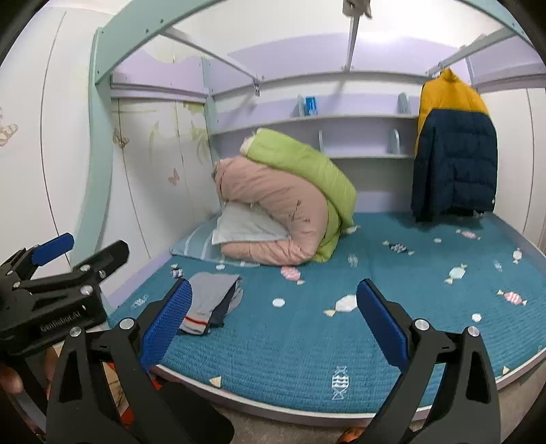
Estimate how far point (241, 268) lies from point (401, 251) in the physical scene. No need to be exact. Don't use digits.
Answer:
seventy-three centimetres
Looking at this photo, would you say point (401, 251) is nearer to the camera than point (333, 370)?
Answer:
no
Work out how far point (241, 268) is from the camera's viewpoint. No need to be exact. Don't use digits.
Answer:
eighty-nine centimetres
As seen in the photo, which lies farther from the camera: point (267, 208) or point (182, 361)?
Answer:
point (267, 208)
